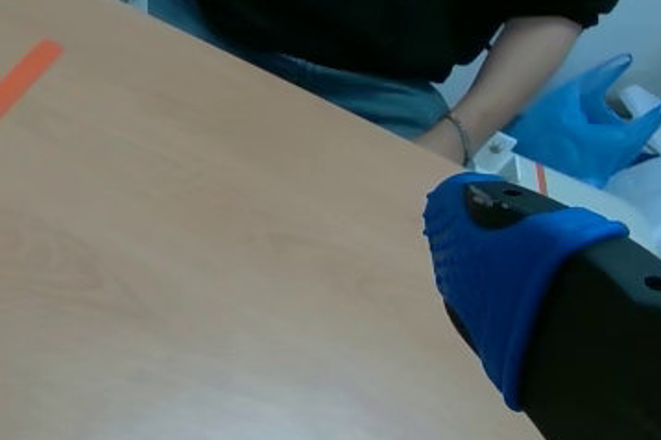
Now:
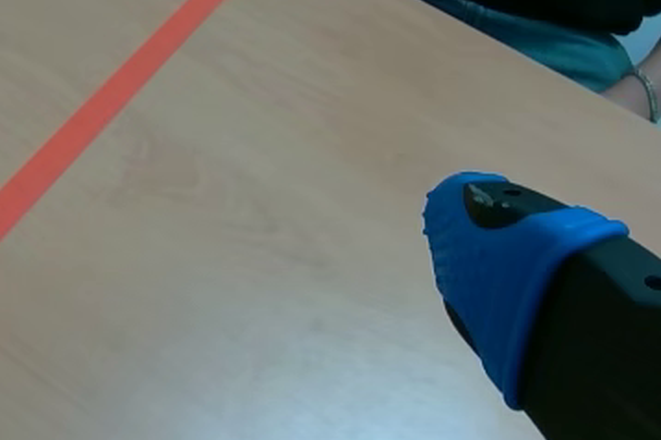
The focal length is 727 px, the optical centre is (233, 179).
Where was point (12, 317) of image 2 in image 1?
out of view
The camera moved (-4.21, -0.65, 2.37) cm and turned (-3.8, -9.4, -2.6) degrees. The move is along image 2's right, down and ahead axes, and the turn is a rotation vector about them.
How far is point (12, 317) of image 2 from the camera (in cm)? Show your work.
In image 1: out of view, so can't triangulate
Depth by eye ≈ 34.8 cm
